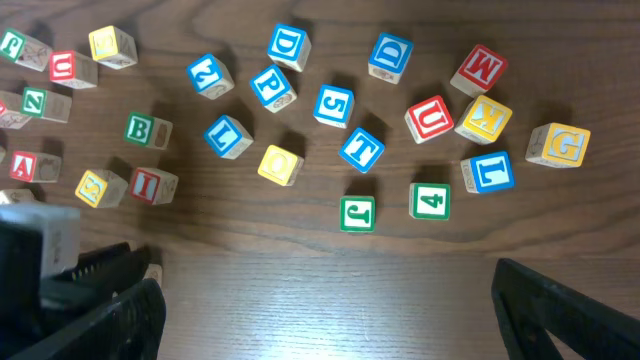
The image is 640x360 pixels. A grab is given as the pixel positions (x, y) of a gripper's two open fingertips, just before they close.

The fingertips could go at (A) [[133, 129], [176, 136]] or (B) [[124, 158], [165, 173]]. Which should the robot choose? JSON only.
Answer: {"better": "A", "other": "misses"}

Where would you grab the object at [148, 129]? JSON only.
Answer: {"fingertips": [[142, 109], [167, 155]]}

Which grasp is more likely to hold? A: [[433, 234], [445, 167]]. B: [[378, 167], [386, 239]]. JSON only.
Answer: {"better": "A", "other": "misses"}

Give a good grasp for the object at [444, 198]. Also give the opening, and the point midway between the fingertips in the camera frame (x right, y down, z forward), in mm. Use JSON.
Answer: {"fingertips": [[397, 199], [456, 200]], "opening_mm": 52, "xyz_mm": [101, 20, 298]}

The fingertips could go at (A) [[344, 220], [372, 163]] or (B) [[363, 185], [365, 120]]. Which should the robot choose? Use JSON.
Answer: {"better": "B", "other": "finger_hits_object"}

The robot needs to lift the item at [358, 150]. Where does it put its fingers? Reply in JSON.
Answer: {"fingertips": [[345, 177], [379, 127]]}

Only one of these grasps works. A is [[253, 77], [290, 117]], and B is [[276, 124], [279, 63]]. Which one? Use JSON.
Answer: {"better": "A", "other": "blocked"}

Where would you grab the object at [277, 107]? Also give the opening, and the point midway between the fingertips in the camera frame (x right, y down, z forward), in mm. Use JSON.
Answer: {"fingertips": [[248, 89], [307, 97]], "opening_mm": 61, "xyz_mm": [-39, -84, 322]}

